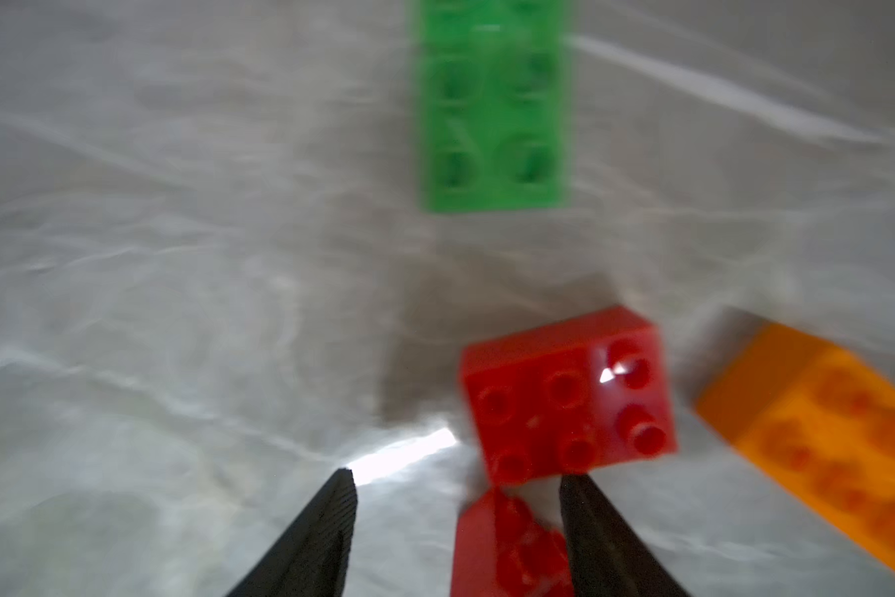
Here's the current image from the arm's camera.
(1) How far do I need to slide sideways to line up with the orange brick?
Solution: 3.2 inches to the right
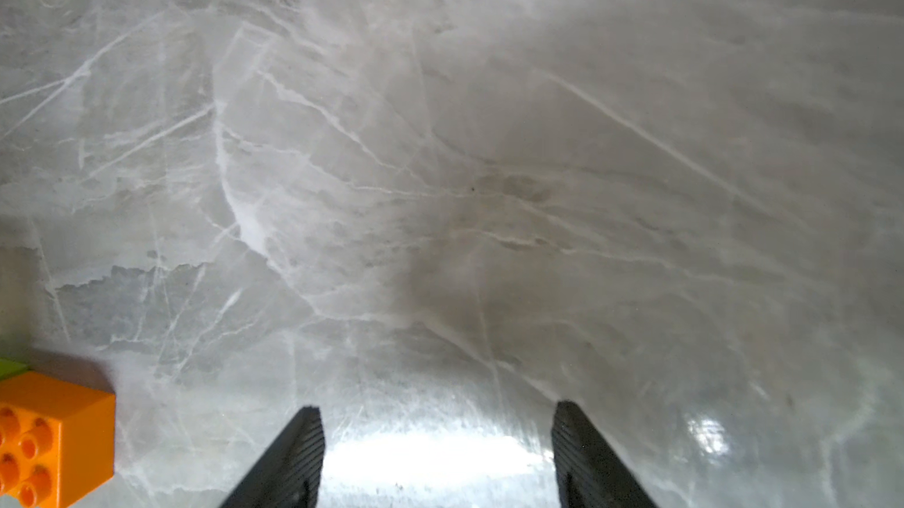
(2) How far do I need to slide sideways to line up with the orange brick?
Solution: 5.4 inches to the left
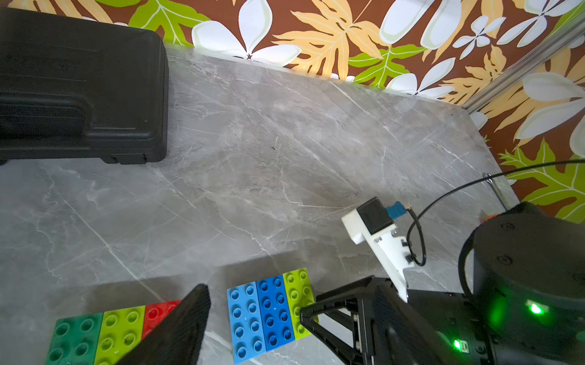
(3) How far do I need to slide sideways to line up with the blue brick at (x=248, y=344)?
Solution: 1.7 inches to the left
